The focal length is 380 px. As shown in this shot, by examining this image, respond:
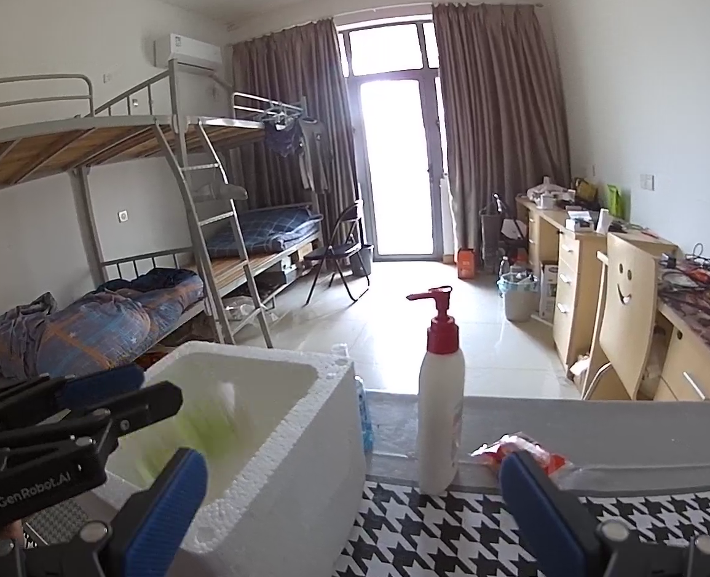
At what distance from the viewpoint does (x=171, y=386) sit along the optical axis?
16.4cm

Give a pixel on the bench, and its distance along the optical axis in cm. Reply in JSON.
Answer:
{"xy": [476, 549], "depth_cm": 25.0}

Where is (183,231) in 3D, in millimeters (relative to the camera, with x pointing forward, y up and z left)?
(3178, 559, 1552)

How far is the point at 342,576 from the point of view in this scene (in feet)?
0.79

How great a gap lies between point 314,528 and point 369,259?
3.40 m

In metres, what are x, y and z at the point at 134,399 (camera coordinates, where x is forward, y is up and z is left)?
(0.146, -0.048, 0.102)

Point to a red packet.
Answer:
(512, 448)

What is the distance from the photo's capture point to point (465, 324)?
245.6 cm

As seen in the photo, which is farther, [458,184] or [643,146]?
[458,184]

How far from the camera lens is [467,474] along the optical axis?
0.34 metres

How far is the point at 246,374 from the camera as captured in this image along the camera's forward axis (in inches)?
11.40

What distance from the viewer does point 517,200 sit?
3.05 meters

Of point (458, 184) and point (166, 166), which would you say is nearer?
point (166, 166)

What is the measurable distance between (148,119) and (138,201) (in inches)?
51.36

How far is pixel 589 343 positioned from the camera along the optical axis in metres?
1.58

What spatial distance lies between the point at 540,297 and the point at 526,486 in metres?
2.54

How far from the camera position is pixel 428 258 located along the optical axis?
394.4 centimetres

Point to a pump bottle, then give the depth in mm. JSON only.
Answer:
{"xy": [442, 408], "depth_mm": 291}

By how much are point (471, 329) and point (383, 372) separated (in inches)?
29.88

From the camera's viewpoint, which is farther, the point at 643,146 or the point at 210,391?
the point at 643,146
